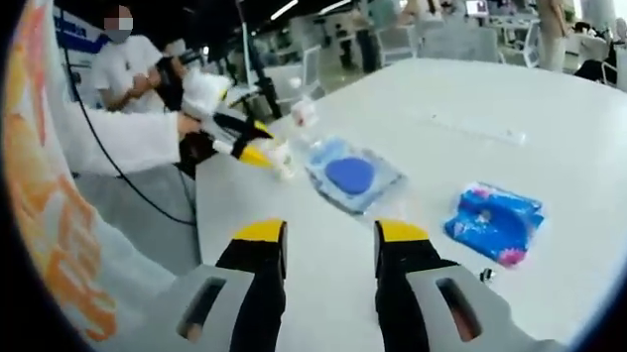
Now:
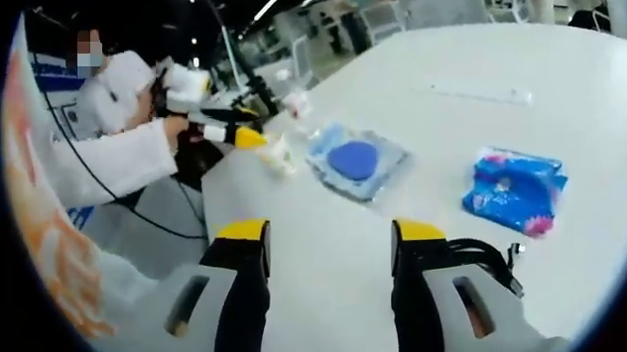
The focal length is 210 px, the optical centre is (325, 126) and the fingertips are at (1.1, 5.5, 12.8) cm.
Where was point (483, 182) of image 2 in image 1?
[466, 212]
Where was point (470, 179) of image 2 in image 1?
[455, 207]
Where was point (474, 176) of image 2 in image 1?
[459, 205]
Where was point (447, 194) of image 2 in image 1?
[432, 217]
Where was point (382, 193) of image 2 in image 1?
[373, 208]
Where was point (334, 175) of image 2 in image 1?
[330, 185]
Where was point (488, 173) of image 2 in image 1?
[472, 203]
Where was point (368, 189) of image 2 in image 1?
[360, 203]
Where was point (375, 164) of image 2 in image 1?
[370, 181]
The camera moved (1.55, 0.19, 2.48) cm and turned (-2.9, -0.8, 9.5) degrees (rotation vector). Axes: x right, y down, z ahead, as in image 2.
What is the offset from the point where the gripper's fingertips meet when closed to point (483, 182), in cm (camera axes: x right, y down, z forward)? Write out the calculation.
Same point in image 1: (466, 212)
Lens distortion: too large to triangulate
Depth by eye: about 19.6 cm
Right of the camera: about 19.2 cm
Down from the camera: about 6.8 cm
Offset = (right, down, depth) - fingertips = (19.2, 6.8, 19.6) - (1.1, 5.5, 12.8) = (18.1, 1.3, 6.8) cm
Between the fingers? no
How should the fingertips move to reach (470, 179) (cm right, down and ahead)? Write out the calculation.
Same point in image 1: (455, 207)
Lens distortion: too large to triangulate
Depth by eye: about 22.2 cm
Right of the camera: about 19.0 cm
Down from the camera: about 7.0 cm
Offset = (right, down, depth) - fingertips = (19.0, 7.0, 22.2) - (1.1, 5.5, 12.8) = (17.9, 1.5, 9.4) cm
Between the fingers? no
